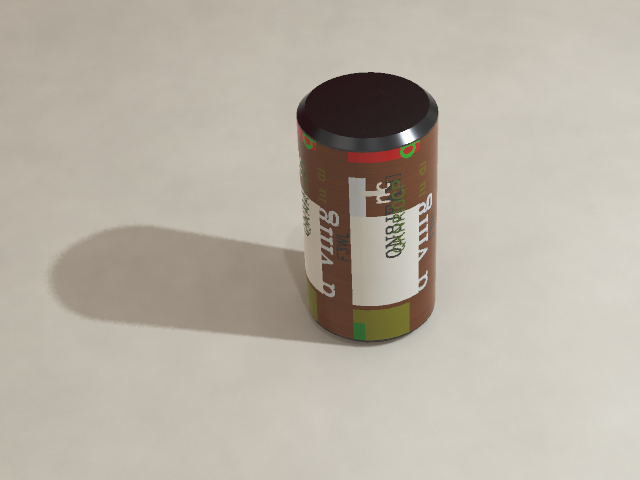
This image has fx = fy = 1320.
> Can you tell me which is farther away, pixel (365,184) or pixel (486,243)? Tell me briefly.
Pixel (486,243), by depth.
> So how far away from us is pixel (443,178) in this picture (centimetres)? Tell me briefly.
Pixel (443,178) sits about 77.2 cm away.
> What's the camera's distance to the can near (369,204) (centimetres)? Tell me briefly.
Close to 60.4 cm.
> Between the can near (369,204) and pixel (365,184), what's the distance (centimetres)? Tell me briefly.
1.1 cm or so.
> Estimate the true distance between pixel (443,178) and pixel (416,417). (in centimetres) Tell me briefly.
roughly 19.6 cm
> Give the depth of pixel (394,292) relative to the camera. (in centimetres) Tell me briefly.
The depth is 63.9 cm.
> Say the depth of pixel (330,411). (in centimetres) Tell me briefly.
Roughly 62.4 cm.
